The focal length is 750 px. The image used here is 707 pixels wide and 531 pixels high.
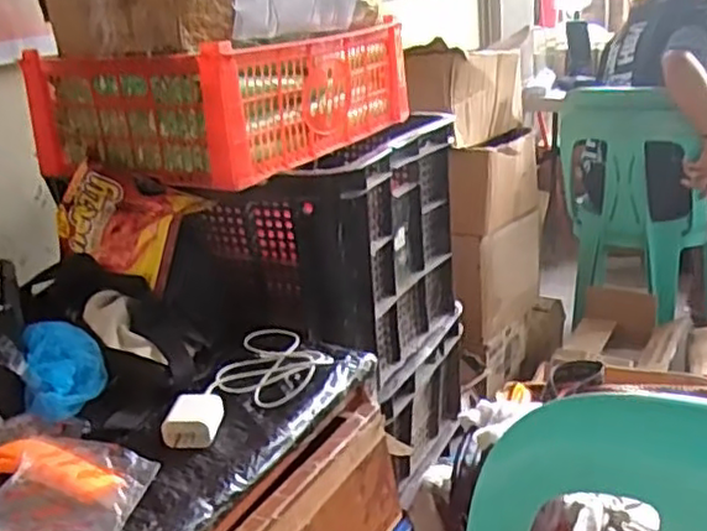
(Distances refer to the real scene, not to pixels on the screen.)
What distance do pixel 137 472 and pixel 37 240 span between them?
727mm

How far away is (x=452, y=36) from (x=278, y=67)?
6.172 feet

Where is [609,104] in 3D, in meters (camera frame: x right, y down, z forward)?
(0.669, -0.419, 1.963)

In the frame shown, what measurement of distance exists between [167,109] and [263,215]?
6.19 inches

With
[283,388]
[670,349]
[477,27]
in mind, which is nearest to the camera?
[283,388]

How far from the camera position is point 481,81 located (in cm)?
165.0

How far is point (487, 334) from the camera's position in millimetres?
1713

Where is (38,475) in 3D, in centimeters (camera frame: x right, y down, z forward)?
(-24.4, 16.3, 57.6)

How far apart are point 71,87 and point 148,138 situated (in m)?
0.134

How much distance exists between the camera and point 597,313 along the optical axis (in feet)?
6.905

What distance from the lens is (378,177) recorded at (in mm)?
863

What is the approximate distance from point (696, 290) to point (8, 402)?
2194mm

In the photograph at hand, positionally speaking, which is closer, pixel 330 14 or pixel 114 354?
pixel 114 354

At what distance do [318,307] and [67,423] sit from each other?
0.975 feet

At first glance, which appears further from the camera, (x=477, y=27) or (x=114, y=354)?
(x=477, y=27)

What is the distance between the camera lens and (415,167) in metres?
0.961

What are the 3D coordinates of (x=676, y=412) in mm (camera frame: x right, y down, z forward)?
(264, 120, 613)

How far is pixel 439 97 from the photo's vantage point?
1.544 m

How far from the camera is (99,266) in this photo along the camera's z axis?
830 millimetres

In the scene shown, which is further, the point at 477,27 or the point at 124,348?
the point at 477,27

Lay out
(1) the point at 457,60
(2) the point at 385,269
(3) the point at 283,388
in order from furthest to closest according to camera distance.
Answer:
(1) the point at 457,60, (2) the point at 385,269, (3) the point at 283,388

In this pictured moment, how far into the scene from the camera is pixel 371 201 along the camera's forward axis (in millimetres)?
851

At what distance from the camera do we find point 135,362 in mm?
721
